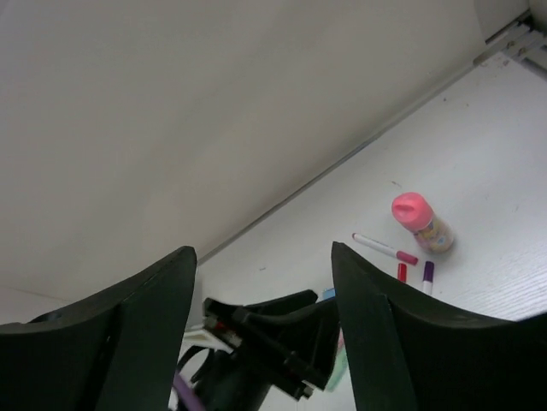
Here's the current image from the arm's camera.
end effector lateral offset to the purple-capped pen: right: 0.229 metres
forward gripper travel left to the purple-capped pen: 0.163 metres
